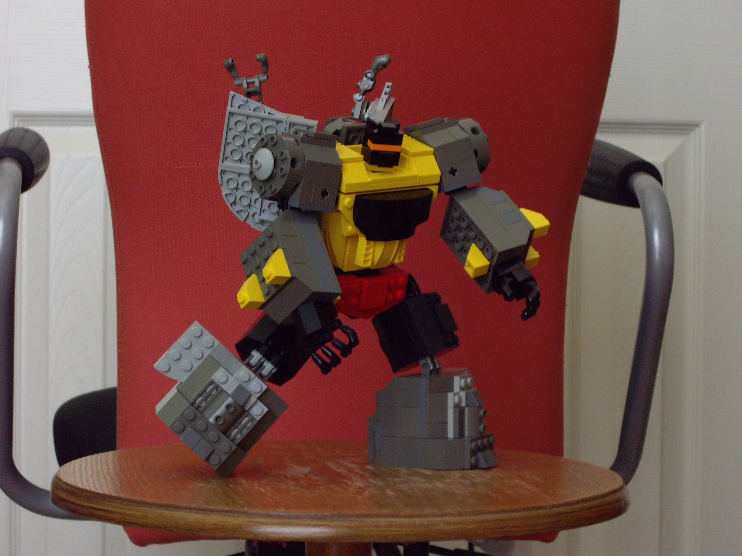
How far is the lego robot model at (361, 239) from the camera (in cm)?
104.0
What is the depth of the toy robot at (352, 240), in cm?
104.0
